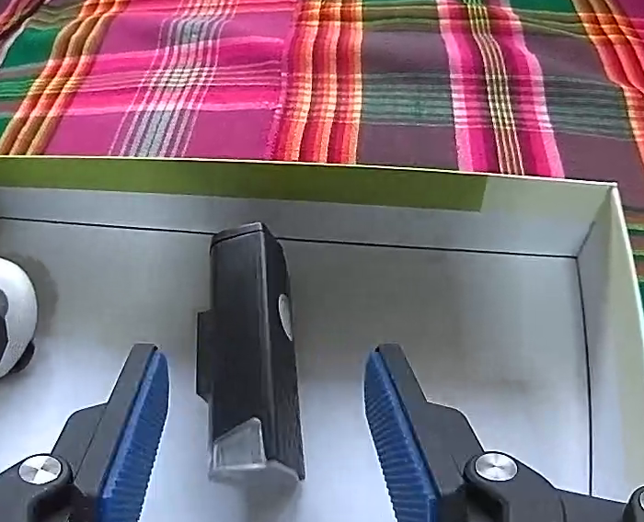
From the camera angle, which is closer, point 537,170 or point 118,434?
point 118,434

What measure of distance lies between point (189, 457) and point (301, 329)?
0.048 meters

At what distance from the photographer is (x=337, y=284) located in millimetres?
169

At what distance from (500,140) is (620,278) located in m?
0.085

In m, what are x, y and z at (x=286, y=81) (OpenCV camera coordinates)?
(-0.014, -0.074, 0.224)

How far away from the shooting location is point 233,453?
12.0cm

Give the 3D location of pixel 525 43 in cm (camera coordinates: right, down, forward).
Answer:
(9.4, -9.5, 23.1)

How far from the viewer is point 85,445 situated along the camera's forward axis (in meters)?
0.084

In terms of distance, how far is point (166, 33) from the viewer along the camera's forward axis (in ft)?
0.815

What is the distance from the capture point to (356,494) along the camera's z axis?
0.136 m

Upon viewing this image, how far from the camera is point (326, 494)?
5.36 inches

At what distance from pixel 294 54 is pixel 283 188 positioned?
0.327 ft

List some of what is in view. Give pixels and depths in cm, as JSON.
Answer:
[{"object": "black flashlight", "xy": [252, 361], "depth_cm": 13.0}]

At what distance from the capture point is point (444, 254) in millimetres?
171

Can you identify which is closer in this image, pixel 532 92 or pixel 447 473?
pixel 447 473

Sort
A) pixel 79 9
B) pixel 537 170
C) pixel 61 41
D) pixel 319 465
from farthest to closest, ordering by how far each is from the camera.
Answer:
pixel 79 9 → pixel 61 41 → pixel 537 170 → pixel 319 465

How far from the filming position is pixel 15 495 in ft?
0.224

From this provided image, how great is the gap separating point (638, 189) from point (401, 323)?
0.104m
